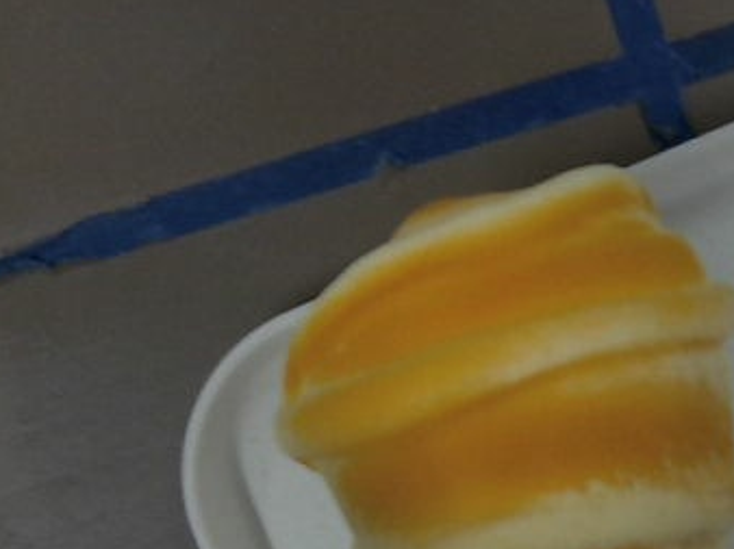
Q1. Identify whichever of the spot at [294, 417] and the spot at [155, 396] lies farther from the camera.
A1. spot at [155, 396]

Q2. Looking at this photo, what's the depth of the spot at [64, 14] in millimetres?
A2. 228

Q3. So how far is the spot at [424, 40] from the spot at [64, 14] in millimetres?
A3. 79

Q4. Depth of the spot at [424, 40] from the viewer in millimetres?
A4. 220

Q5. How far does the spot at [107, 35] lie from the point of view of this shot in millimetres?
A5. 227

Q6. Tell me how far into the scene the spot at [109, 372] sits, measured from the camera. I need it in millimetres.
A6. 223

